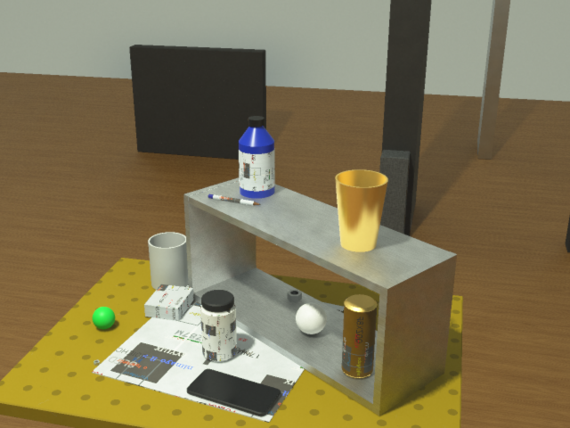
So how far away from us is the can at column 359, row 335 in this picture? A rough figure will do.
Roughly 1.2 m
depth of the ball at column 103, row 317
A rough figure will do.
Roughly 1.4 m
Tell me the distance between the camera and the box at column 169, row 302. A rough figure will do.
Roughly 1.4 m
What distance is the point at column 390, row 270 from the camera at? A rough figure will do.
Roughly 1.1 m
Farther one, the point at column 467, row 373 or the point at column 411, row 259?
The point at column 467, row 373
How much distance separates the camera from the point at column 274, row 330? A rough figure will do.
Roughly 1.4 m
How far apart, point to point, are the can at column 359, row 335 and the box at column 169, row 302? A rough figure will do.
Roughly 0.4 m
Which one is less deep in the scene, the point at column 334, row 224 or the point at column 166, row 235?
The point at column 334, row 224
